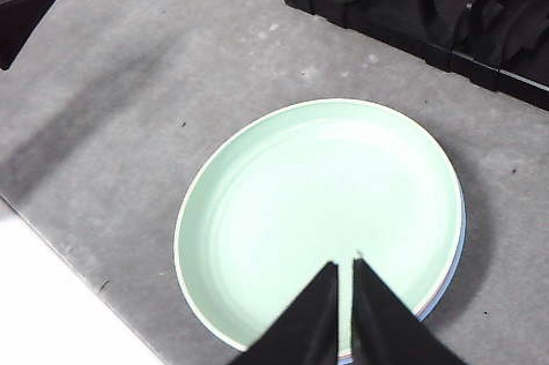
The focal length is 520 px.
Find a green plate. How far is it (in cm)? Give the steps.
Pixel: (338, 180)
Edge pixels: (180, 209), (461, 245)
Size in the image = sqrt((461 - 180)^2 + (245 - 209)^2) = 283 px
True size: about 20.6 cm
Depth = focal length * true size / size in the image = 520 * 20.6 / 283 = 37.9 cm
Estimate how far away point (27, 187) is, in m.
0.500
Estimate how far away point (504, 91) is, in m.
0.419
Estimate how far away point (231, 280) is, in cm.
37.7
